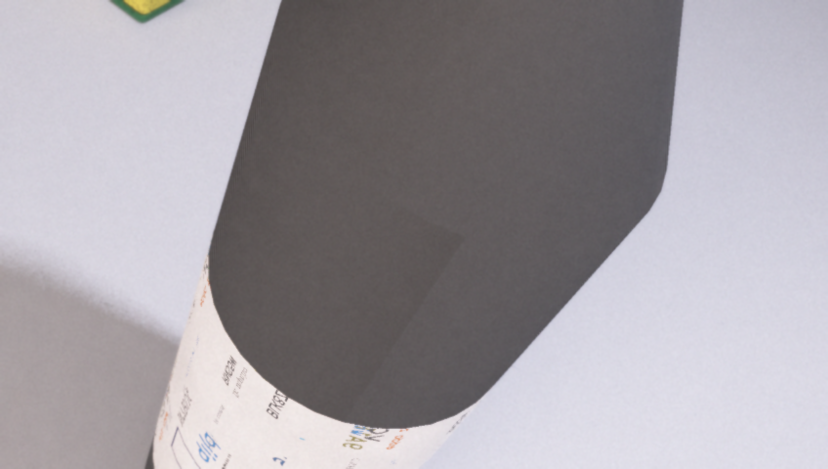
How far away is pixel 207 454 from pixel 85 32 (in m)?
0.30

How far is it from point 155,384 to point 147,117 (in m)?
0.15

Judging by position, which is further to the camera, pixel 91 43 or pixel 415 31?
pixel 91 43

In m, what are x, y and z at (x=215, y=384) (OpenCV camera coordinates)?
(-0.052, 0.040, 0.232)

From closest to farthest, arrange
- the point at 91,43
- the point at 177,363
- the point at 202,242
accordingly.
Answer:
the point at 177,363 → the point at 202,242 → the point at 91,43

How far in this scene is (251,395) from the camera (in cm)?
22.0

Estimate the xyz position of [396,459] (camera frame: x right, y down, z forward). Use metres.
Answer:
(-0.005, 0.060, 0.235)

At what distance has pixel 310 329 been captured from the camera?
190 millimetres

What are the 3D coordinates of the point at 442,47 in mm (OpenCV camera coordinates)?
(5, -31, 146)

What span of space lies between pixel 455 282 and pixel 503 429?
0.862ft

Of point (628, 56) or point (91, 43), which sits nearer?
point (628, 56)

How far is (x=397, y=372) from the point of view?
193 millimetres

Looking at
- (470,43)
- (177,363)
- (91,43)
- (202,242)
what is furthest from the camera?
(91,43)

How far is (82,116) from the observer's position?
437 mm

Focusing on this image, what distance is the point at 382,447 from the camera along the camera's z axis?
224 mm

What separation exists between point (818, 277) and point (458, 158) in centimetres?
48.7

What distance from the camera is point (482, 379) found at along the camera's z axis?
0.682 feet

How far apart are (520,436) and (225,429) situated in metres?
0.21

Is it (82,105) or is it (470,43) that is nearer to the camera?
(470,43)

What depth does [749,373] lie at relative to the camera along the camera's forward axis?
491 millimetres

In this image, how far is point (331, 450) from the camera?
0.737 ft

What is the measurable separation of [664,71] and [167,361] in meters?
0.28

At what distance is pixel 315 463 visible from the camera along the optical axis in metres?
0.23
